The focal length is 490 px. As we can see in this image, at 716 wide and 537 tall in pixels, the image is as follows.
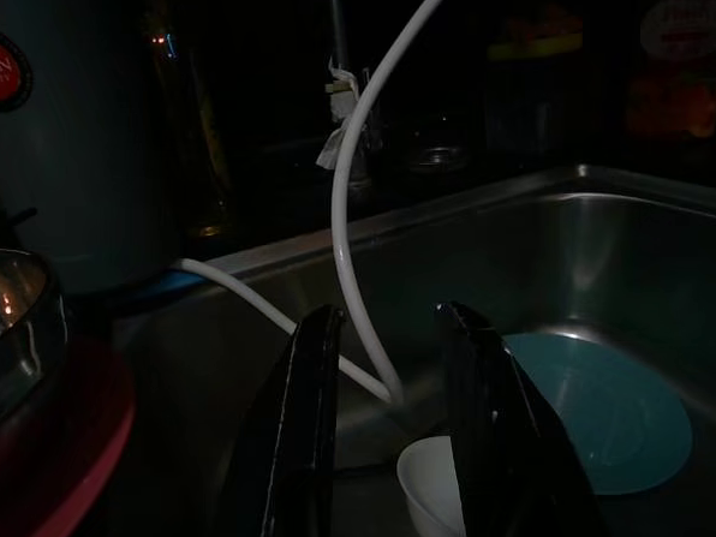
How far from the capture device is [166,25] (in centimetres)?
38.2

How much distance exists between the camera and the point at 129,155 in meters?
0.35

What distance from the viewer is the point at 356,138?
0.36 m

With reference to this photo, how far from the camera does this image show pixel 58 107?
310 mm

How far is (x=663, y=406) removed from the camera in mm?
476

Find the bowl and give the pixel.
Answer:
(430, 499)

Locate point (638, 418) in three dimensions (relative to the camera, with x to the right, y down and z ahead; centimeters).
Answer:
(26.3, 14.1, 47.3)

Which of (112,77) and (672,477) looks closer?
(112,77)

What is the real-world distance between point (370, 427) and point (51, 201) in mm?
339

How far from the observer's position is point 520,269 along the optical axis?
21.41 inches

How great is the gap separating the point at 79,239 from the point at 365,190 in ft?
0.87

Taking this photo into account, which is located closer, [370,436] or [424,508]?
[424,508]

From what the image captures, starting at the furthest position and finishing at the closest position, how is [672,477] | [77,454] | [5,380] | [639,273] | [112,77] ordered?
1. [639,273]
2. [672,477]
3. [112,77]
4. [77,454]
5. [5,380]

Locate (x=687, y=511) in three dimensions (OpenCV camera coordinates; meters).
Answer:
(0.257, 0.189, 0.396)

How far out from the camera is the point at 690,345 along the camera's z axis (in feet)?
1.60

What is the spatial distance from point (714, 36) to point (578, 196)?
194mm

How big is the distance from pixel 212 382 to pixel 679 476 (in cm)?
39.7

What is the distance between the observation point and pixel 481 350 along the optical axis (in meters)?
0.08
